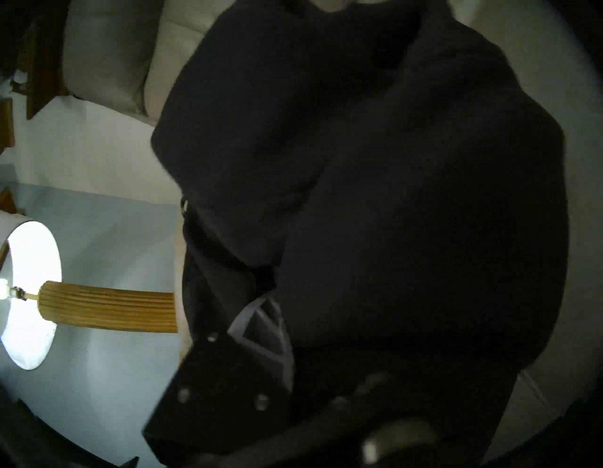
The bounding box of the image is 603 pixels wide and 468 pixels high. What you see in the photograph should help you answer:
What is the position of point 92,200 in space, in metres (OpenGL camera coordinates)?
(-1.187, 0.166, -1.154)

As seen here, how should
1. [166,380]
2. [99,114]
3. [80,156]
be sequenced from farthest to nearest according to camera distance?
[80,156]
[99,114]
[166,380]

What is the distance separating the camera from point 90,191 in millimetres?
1169

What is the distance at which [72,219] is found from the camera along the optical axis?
1029mm

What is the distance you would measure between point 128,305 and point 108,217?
0.851 m

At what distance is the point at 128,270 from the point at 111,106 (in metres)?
0.811

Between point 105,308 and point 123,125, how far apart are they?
0.888 metres

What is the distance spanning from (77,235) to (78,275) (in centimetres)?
23.8

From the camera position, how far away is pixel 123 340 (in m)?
0.815

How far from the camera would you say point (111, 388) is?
67.9 cm

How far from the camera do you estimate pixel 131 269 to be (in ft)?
3.383

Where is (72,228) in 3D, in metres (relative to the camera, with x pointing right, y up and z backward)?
(-1.175, 0.004, -0.998)

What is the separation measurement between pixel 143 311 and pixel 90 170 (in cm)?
103.2

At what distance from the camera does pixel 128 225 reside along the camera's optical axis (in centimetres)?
116.7

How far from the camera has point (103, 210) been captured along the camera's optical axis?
114.8 centimetres

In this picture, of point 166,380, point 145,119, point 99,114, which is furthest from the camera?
point 99,114

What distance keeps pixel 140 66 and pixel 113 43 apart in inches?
3.17

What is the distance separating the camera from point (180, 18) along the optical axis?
13.26 inches

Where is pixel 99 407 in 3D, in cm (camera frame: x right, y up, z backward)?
(-72.3, -64.9, -60.9)

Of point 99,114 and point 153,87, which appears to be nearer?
point 153,87

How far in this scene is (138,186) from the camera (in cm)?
123.2

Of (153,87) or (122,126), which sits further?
(122,126)
